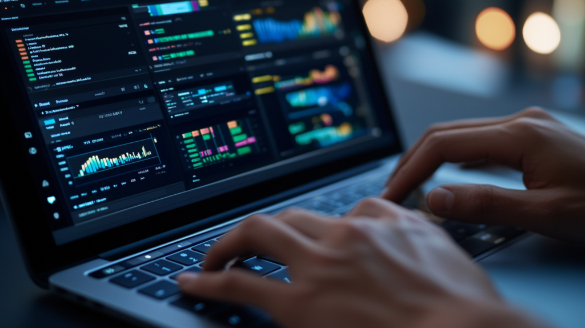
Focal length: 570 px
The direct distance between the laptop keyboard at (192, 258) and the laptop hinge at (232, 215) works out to 6.2 cm.
